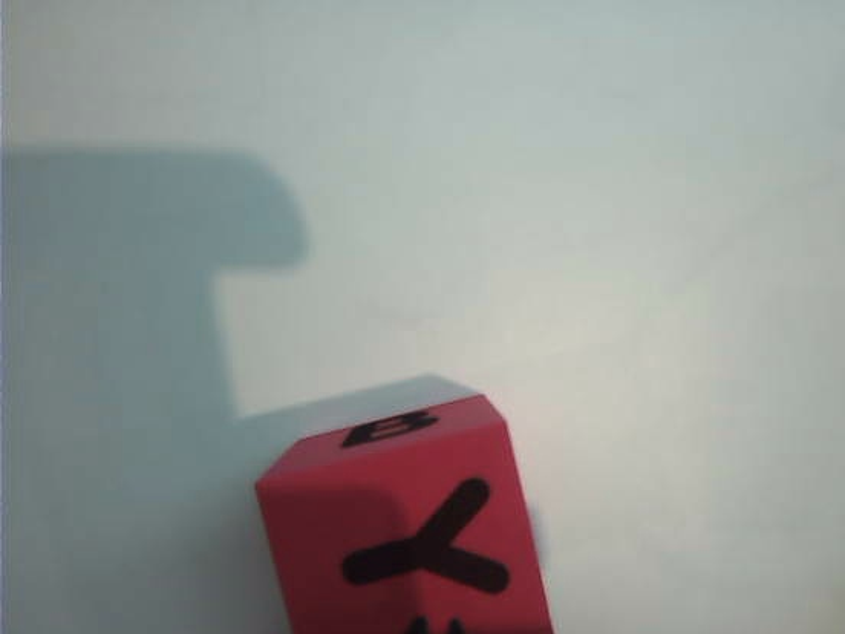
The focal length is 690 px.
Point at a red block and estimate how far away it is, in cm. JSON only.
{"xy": [395, 516], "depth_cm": 13.6}
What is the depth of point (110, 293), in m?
0.176
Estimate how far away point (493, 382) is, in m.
0.189
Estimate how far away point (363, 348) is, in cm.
18.4
